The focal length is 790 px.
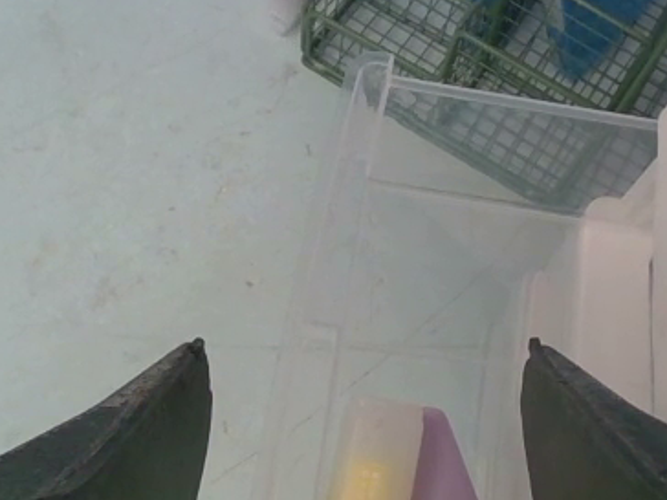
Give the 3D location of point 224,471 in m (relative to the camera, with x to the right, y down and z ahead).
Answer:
(-0.051, 0.105, 0.375)

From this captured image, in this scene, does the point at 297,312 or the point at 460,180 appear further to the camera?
the point at 297,312

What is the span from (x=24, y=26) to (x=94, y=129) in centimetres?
8.5

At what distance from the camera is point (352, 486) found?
217mm

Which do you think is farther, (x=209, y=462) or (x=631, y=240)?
(x=209, y=462)

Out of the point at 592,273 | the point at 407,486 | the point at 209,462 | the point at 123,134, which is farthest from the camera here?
the point at 123,134

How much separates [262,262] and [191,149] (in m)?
0.080

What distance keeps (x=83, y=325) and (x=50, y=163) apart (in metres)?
0.097

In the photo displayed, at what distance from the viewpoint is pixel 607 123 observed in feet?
0.797

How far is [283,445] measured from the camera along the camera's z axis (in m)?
0.378

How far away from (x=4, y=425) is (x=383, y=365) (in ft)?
0.605

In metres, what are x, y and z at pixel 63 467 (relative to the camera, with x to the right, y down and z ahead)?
(-0.030, 0.024, 0.089)

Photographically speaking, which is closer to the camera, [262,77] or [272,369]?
[272,369]

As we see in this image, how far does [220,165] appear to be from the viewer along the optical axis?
447 mm

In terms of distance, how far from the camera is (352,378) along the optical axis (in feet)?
1.308

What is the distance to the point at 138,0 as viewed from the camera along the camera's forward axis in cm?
49.2

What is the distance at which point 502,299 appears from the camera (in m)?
0.425

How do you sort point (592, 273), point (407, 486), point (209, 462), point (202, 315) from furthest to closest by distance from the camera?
1. point (202, 315)
2. point (209, 462)
3. point (592, 273)
4. point (407, 486)

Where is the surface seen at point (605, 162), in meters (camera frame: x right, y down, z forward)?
(0.091, -0.029, 0.261)

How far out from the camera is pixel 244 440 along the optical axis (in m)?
0.382

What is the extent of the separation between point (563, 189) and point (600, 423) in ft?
0.624

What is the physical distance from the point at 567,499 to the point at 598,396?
0.052ft

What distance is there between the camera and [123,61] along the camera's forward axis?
47.1 cm
